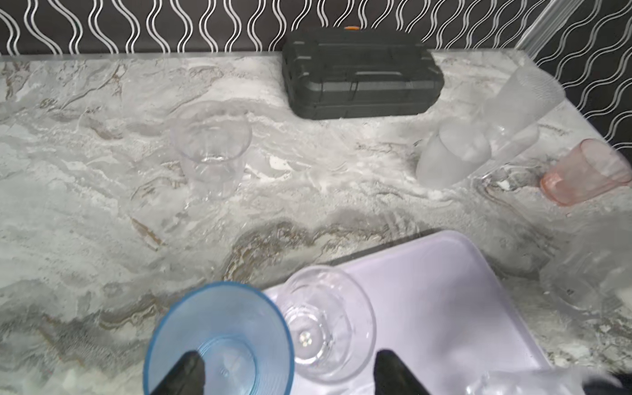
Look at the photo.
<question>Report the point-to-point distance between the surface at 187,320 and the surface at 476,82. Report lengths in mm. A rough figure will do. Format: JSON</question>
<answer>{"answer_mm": 665}</answer>
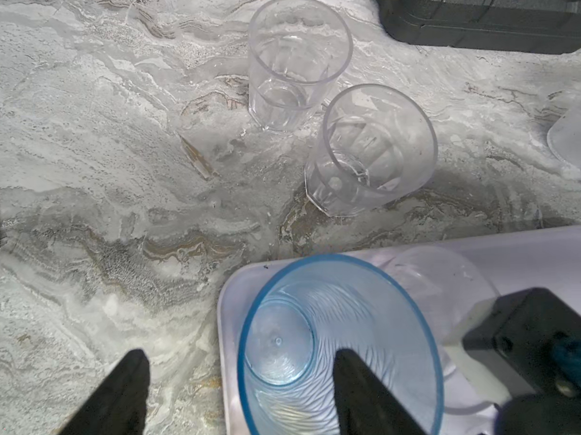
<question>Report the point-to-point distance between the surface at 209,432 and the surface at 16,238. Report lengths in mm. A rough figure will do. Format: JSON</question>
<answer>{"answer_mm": 210}</answer>
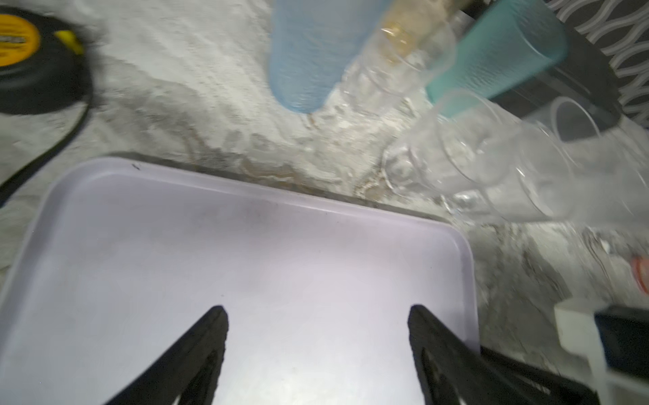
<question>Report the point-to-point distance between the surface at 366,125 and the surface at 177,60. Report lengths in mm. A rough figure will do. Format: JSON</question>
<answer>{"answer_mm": 202}</answer>
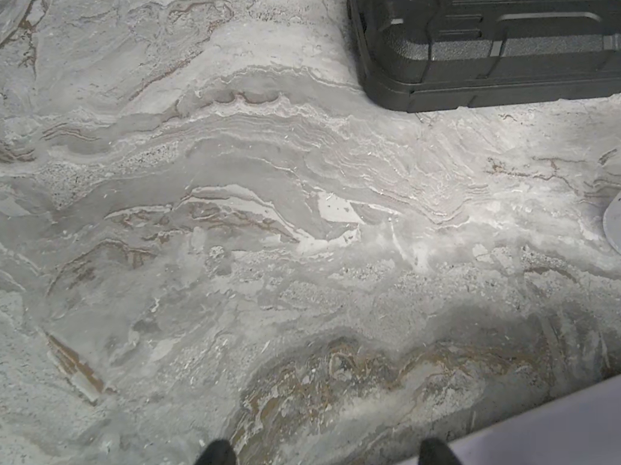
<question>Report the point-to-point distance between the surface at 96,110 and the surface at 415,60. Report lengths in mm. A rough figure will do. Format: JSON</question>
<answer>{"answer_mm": 230}</answer>
